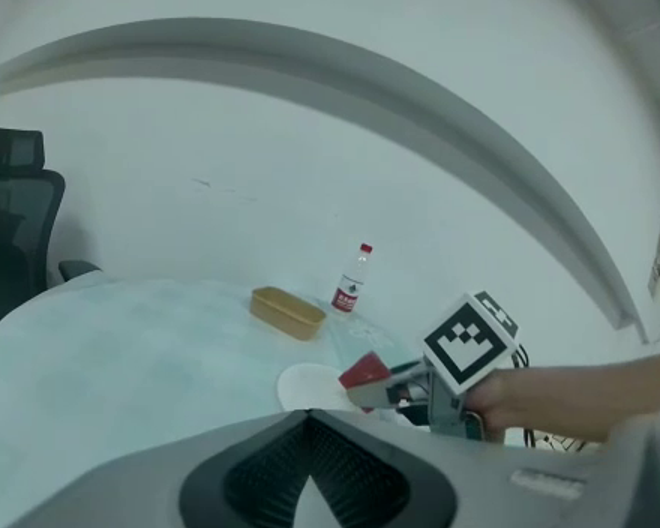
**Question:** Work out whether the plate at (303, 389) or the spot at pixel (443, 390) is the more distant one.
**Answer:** The plate at (303, 389) is the farther one.

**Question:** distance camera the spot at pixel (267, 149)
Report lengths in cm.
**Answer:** It's roughly 69.0 centimetres from the lens.

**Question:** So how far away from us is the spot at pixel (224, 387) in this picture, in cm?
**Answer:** It's about 23.1 centimetres away.

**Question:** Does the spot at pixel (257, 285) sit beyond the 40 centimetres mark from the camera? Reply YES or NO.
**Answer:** YES.

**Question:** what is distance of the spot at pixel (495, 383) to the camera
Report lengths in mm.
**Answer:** The spot at pixel (495, 383) sits about 172 millimetres away.

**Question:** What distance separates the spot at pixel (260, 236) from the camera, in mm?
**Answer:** Maybe 730 millimetres.

